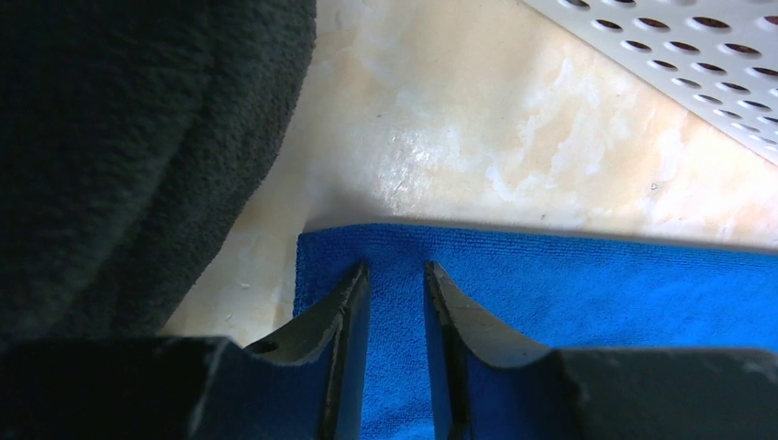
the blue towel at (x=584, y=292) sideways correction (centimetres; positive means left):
-9.2
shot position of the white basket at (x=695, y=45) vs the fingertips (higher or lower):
higher
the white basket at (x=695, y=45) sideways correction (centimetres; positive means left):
-8.1
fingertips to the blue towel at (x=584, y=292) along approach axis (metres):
0.015
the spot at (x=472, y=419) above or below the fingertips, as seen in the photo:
below
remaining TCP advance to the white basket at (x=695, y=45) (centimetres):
2.3
